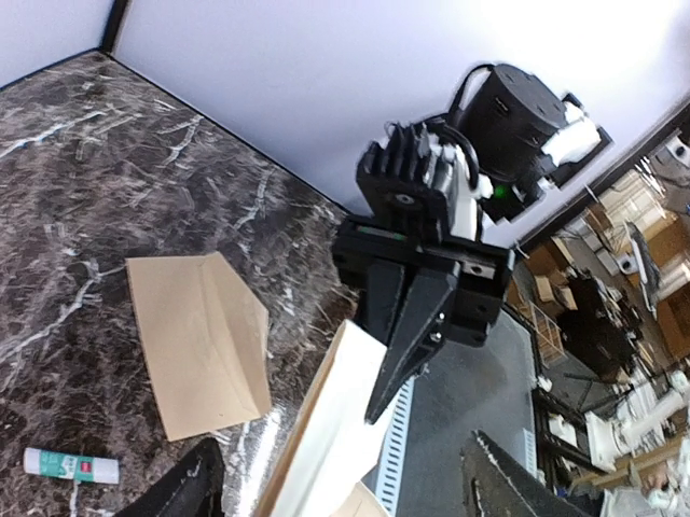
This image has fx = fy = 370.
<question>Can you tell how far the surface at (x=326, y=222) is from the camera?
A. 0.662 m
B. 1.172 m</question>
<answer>A. 0.662 m</answer>
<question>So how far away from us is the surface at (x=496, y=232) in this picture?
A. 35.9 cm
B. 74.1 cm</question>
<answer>B. 74.1 cm</answer>
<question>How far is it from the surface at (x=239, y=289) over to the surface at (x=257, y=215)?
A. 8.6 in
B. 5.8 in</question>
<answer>B. 5.8 in</answer>
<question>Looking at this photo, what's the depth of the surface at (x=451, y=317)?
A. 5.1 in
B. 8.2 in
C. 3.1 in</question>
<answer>B. 8.2 in</answer>
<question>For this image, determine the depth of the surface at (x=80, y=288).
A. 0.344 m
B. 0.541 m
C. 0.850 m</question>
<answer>A. 0.344 m</answer>
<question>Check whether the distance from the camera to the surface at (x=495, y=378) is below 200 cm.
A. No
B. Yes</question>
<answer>B. Yes</answer>
